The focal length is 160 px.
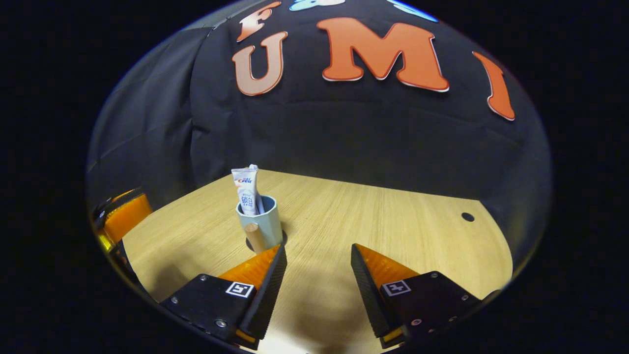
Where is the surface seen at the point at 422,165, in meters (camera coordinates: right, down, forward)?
(0.291, -0.047, 0.353)

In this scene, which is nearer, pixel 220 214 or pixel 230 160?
pixel 220 214

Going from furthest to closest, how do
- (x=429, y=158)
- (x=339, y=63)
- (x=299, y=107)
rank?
(x=299, y=107) > (x=429, y=158) > (x=339, y=63)

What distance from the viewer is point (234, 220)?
15.60 inches

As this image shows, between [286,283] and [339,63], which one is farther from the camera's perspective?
[339,63]

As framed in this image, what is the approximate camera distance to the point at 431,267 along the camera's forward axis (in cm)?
20.9

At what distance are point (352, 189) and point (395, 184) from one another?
176 millimetres

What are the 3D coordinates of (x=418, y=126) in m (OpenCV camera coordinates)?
(0.254, -0.153, 0.304)

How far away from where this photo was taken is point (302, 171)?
1.790 ft

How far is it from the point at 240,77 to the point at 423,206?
83.4 cm

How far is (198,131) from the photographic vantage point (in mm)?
617

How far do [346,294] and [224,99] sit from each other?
34.83 inches

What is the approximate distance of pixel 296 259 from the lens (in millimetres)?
280

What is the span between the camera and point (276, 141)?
1.704 feet

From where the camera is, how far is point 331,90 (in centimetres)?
34.8

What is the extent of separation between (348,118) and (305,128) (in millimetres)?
133

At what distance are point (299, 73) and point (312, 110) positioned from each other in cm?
14.2

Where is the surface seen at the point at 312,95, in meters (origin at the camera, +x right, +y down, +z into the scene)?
(-0.007, -0.268, 0.375)

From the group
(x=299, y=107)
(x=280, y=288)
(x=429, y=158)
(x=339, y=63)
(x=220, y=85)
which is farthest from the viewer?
(x=220, y=85)

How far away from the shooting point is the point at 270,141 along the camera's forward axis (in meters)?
0.53

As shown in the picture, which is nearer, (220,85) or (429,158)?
(429,158)

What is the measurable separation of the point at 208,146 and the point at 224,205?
0.43 m

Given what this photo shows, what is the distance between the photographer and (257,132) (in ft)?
1.75
